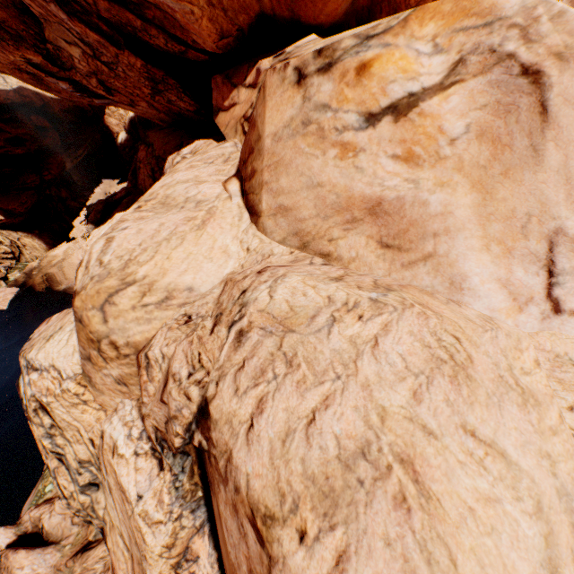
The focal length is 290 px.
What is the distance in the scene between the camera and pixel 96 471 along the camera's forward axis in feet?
23.3

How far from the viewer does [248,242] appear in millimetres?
5711

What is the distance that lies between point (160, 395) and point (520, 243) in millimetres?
5352

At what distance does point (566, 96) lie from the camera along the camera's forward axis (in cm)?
349

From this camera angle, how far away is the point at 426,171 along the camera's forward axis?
4266 millimetres

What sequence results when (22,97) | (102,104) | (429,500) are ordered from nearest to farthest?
(429,500)
(102,104)
(22,97)

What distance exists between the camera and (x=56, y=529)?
28.7 ft

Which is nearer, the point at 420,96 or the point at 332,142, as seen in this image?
the point at 420,96

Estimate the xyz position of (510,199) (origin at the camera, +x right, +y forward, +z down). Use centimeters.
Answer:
(304, 389, -119)

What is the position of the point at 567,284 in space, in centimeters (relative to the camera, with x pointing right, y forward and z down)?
(371, 379, -3)

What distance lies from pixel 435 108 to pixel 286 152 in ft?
7.90

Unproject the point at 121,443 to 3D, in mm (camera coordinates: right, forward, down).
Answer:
(-3311, 5742, 3131)

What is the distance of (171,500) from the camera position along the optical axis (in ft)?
17.0

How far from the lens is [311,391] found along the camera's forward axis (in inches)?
113

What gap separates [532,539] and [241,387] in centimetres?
255

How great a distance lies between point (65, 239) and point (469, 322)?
41.8 meters

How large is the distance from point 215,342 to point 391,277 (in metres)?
2.91

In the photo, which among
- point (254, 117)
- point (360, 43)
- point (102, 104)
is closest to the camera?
point (360, 43)

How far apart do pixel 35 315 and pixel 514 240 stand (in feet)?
92.1

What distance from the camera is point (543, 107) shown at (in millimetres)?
3594

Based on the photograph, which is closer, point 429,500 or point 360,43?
point 429,500

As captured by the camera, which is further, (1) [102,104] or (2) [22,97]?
(2) [22,97]

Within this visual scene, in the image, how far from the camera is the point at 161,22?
9.53 metres
